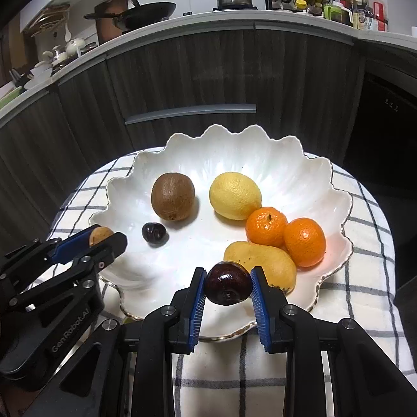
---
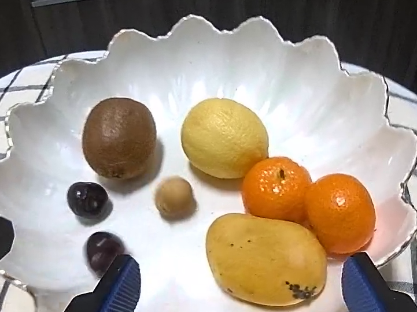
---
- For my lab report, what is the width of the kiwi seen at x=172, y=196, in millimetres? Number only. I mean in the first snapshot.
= 54
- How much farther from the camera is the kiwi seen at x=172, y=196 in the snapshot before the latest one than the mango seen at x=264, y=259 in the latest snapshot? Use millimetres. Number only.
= 43
